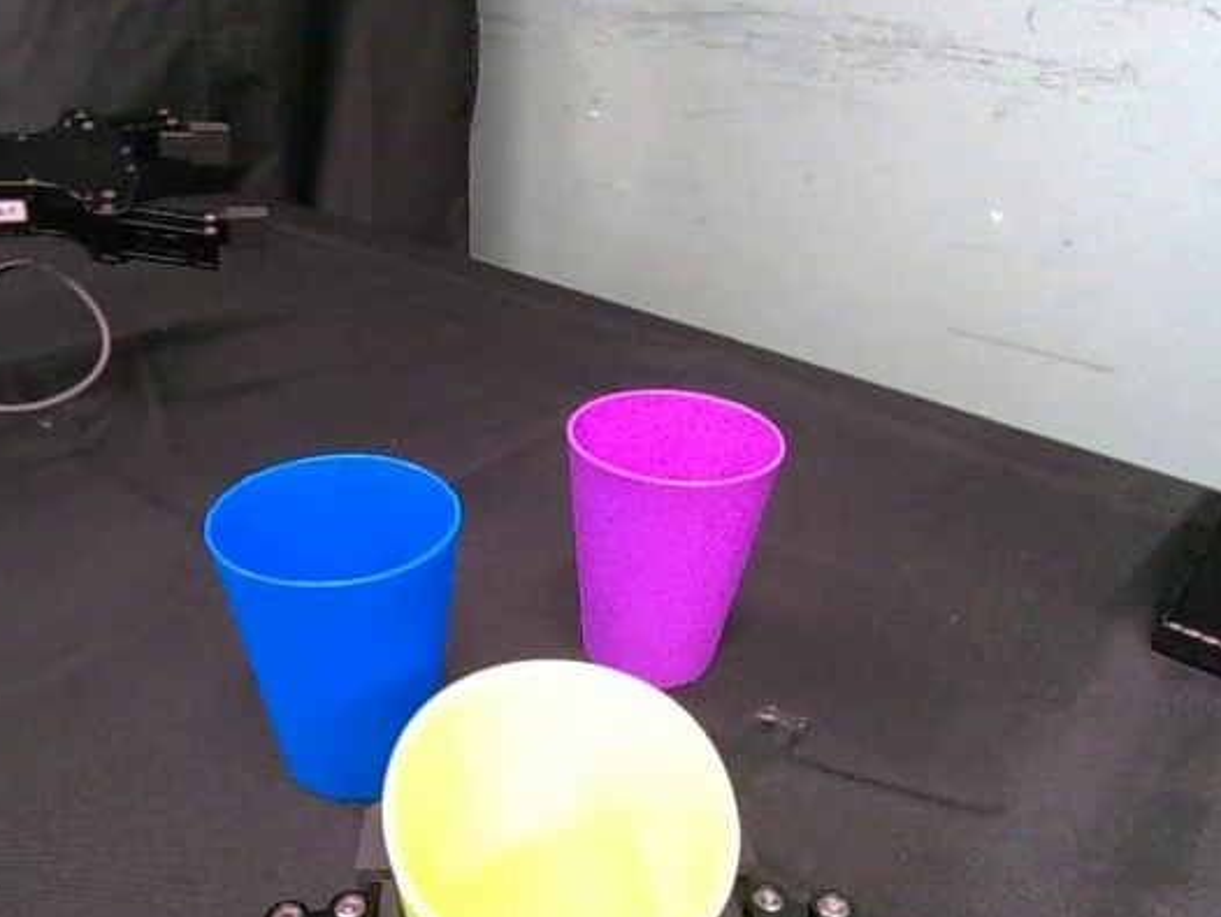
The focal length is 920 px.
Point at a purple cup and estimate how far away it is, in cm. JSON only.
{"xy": [660, 544], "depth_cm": 25.6}
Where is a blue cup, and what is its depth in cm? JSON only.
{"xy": [330, 544], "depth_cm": 26.4}
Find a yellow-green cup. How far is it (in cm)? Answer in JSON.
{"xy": [562, 827], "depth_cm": 18.1}
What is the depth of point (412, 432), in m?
0.451
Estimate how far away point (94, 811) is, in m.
0.253
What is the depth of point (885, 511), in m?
0.389
